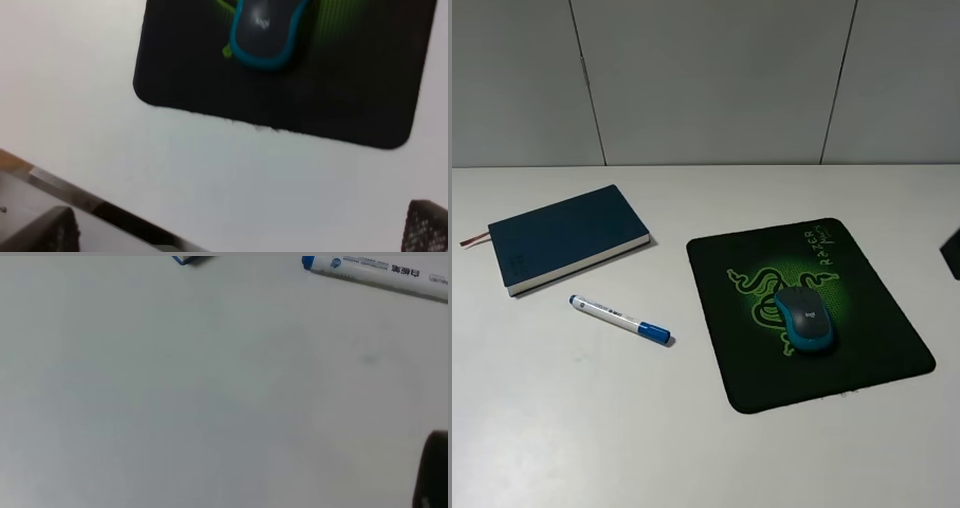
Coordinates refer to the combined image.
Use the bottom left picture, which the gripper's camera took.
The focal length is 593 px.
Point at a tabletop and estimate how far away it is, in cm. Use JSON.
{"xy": [74, 395], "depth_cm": 39.0}
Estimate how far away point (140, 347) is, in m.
0.408
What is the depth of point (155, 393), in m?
0.389
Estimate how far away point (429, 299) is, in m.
0.422
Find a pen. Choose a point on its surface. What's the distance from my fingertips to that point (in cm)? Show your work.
Where the fingertips would meet: at (163, 483), depth: about 12.4 cm
Pen: at (378, 272), depth: about 42.1 cm
Forward = object depth - fingertip depth = 42.1 - 12.4 = 29.7 cm
Right of the fingertips: about 15.9 cm
Down from the fingertips: about -7.7 cm
Distance = sqrt(forward^2 + right^2 + down^2) = sqrt(29.7^2 + 15.9^2 + (-7.7)^2) = 34.6 cm
